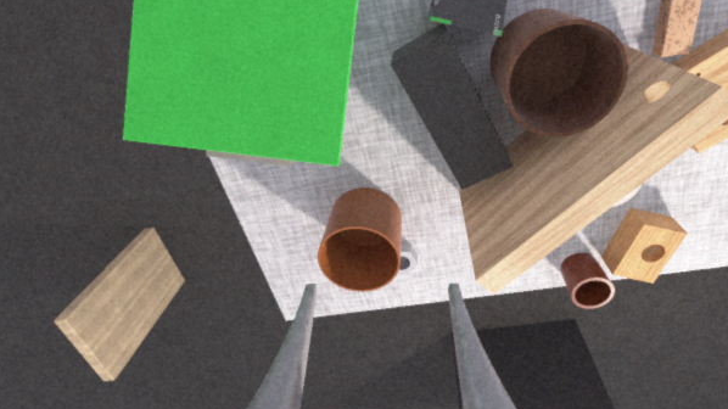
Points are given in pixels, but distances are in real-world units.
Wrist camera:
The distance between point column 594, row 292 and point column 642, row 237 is 3.3 inches.
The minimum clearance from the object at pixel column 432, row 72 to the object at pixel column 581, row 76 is 0.6 inches.
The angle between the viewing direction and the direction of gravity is 33°.
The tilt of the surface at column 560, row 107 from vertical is 1°.
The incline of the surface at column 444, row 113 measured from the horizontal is 0°.
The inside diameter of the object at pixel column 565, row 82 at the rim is 3.1 inches.
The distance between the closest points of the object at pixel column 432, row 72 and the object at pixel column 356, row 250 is 3.0 inches.
